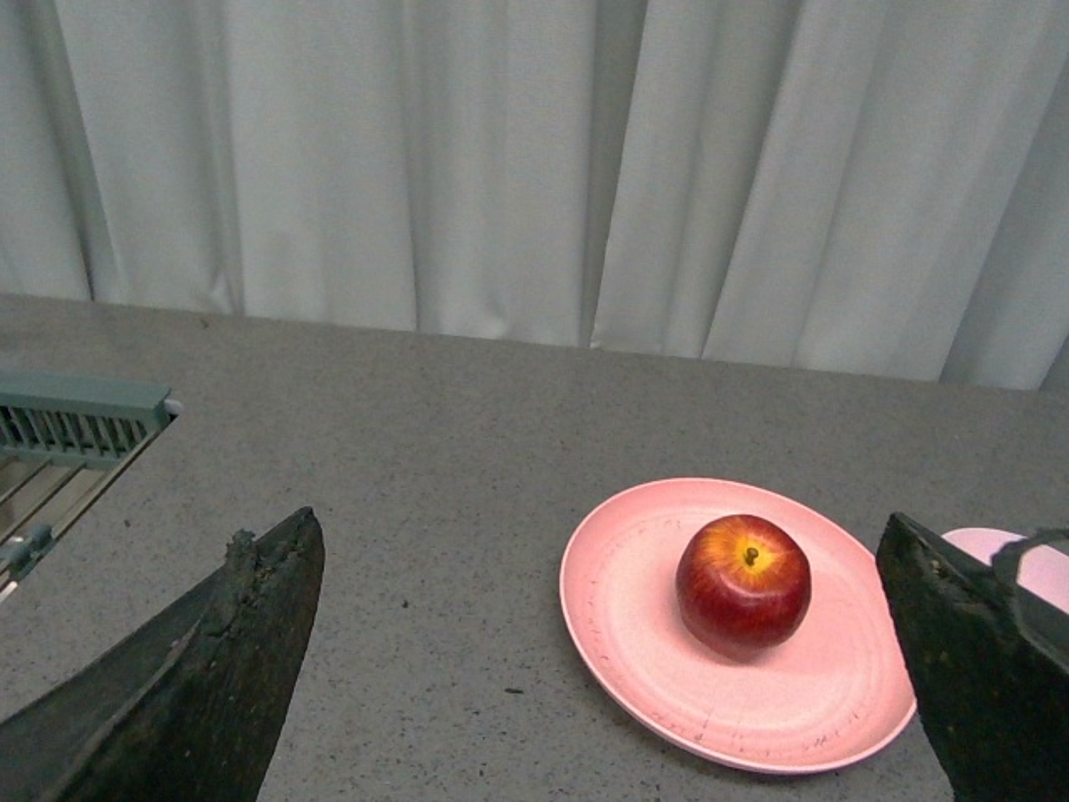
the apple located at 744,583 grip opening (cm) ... 7.5
